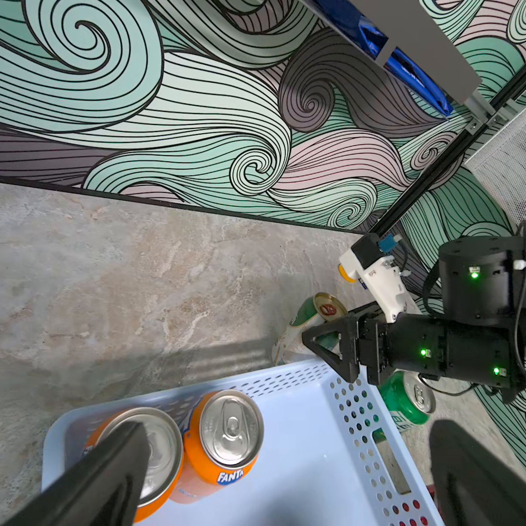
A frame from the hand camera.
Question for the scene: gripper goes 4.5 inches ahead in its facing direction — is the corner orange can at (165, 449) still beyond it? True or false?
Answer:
False
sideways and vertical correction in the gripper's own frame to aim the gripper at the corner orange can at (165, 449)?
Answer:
82 millimetres to the left and 105 millimetres down
